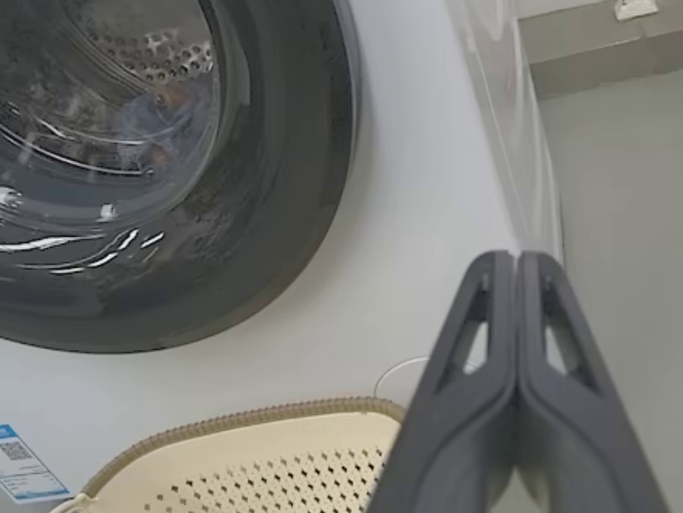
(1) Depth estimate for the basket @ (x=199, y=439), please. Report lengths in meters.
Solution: About 0.635 m.
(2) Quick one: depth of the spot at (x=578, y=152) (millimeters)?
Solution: I'd estimate 965 mm.
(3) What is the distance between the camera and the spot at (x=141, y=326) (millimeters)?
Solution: It's about 582 mm away.
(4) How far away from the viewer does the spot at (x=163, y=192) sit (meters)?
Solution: 0.567 m, roughly.
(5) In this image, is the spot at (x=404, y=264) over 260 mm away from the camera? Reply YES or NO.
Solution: YES.
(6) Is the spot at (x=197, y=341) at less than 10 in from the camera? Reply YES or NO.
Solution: NO.
